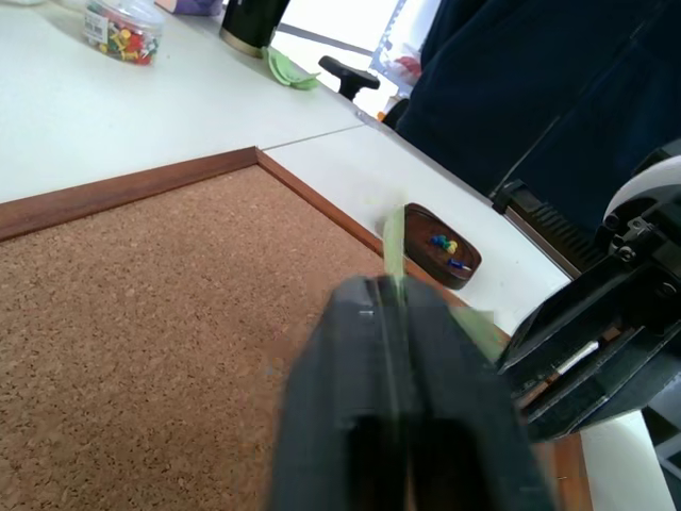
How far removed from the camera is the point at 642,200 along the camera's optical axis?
13.3cm

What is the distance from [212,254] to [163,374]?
76mm

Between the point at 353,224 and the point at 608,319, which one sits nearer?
the point at 608,319

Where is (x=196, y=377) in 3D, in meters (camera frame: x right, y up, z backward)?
(-0.054, -0.045, -0.157)

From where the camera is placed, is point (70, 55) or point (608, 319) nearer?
point (608, 319)

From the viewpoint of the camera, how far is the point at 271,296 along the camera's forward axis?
8.37 inches

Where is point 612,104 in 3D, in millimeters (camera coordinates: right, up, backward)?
(375, 212, -565)

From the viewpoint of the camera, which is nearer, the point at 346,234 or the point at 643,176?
the point at 643,176

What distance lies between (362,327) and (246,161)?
0.26 metres

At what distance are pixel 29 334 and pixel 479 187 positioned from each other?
24.97 inches

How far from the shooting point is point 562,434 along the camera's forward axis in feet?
0.32

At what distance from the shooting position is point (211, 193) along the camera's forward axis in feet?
0.84

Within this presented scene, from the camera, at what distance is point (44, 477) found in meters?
0.11

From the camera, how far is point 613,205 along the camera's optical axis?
14.9 cm

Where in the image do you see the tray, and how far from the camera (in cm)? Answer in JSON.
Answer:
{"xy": [442, 245], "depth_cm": 37.7}

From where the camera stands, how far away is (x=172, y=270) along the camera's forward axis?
0.629 ft

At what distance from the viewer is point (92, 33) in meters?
0.34

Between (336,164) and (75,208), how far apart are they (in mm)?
275
